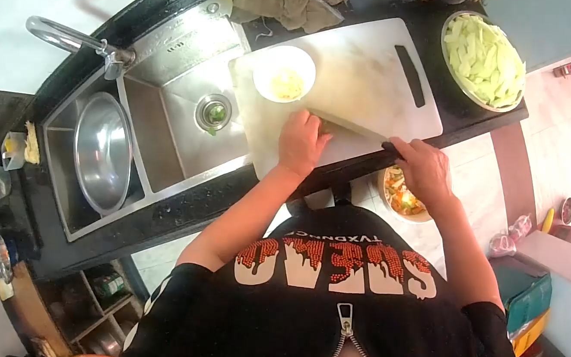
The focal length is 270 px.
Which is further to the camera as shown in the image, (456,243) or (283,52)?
(283,52)

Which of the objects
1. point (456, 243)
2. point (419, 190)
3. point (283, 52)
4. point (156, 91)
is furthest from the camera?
point (156, 91)

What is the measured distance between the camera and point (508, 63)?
35.0 cm

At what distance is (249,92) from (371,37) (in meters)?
0.283

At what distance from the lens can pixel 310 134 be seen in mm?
457

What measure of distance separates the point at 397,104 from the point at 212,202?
438 mm

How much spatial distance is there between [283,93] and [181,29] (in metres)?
0.346

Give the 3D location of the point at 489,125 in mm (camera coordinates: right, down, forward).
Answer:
(460, -127, 466)

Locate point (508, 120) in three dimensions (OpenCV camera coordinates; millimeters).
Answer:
(529, -148, 458)

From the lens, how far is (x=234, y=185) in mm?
559

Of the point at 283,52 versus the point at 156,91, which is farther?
the point at 156,91

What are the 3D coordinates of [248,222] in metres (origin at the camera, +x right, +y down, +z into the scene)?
(-0.054, 0.065, 0.389)

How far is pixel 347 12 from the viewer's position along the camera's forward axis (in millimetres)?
509

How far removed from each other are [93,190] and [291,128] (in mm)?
703

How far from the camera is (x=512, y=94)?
14.91 inches

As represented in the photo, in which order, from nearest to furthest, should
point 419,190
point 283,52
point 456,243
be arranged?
point 456,243 < point 419,190 < point 283,52

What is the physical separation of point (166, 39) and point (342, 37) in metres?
0.428

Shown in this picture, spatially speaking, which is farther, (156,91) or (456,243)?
(156,91)

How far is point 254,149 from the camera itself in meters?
0.532

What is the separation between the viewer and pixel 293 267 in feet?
0.808

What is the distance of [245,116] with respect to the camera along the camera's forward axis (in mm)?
531

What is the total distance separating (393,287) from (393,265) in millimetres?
29

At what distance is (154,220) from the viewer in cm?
58.8
